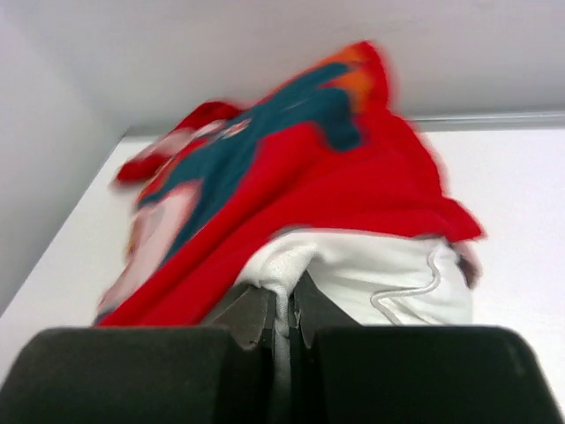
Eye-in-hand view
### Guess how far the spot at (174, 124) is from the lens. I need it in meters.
0.734m

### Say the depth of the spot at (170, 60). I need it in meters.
0.610m

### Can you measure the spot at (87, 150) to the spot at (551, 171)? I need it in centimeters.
84.4cm

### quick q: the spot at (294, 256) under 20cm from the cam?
Yes

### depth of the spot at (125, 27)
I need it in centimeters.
57.9cm

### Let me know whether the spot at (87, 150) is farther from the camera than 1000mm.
No

